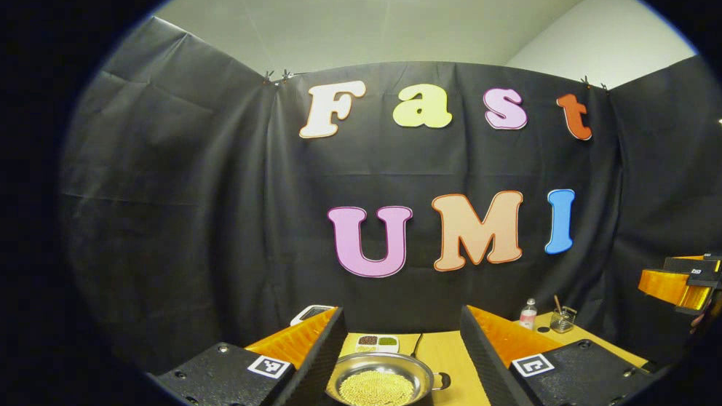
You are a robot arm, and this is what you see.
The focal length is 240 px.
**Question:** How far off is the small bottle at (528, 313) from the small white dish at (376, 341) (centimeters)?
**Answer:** 56.6 centimeters

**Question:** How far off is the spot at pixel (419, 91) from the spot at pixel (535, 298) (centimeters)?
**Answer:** 111.0 centimeters

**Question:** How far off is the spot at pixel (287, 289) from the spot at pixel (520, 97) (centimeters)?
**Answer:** 135.3 centimeters

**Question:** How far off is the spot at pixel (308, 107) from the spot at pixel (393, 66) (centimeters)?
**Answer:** 44.4 centimeters

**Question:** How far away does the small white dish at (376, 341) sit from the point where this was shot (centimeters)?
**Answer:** 72.5 centimeters

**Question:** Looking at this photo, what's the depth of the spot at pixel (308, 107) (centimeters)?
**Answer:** 96.3 centimeters

